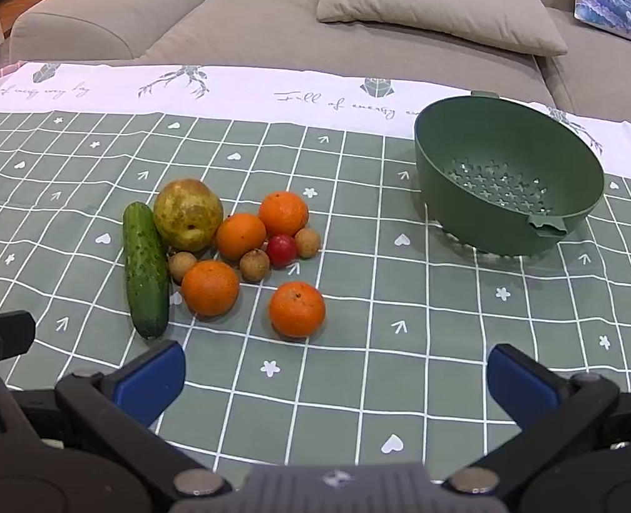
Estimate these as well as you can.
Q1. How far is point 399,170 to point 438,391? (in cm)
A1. approximately 26.1cm

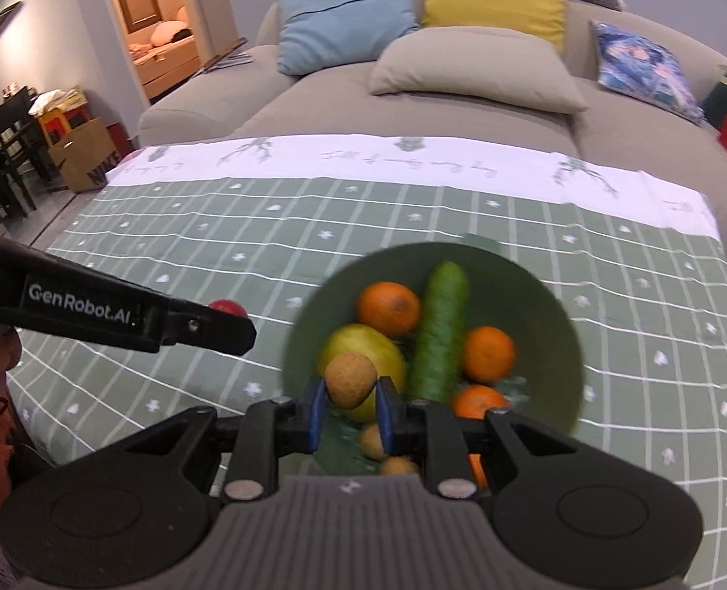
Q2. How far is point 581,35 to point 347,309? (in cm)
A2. approximately 116.1cm

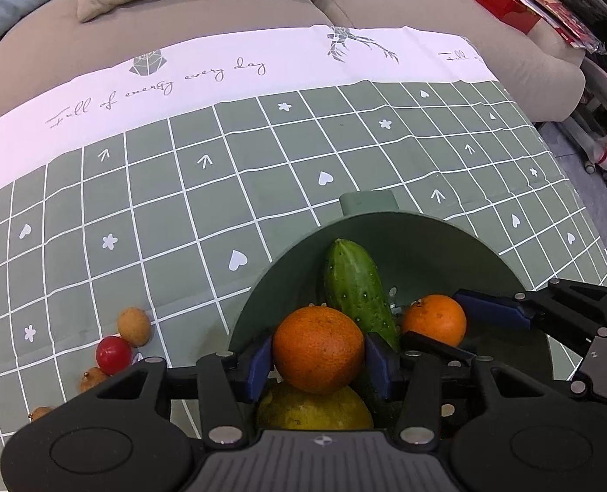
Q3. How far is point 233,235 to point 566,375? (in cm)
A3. approximately 34.8cm

